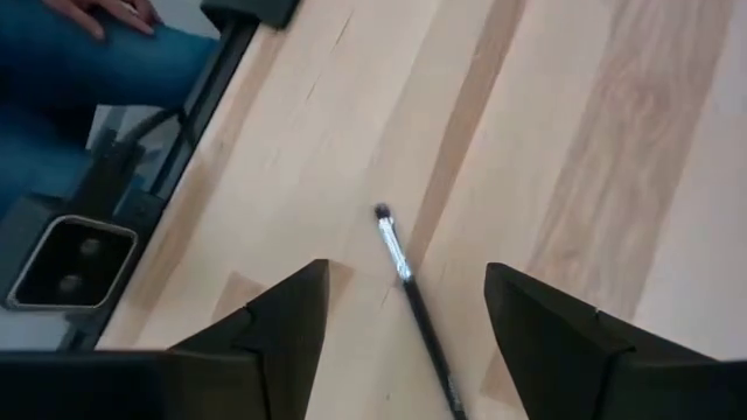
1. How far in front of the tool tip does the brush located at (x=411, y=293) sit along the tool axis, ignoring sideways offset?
5.5 centimeters.
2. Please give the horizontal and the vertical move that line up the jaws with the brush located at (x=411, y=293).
Right by 0.6 centimeters; down by 4.0 centimeters.
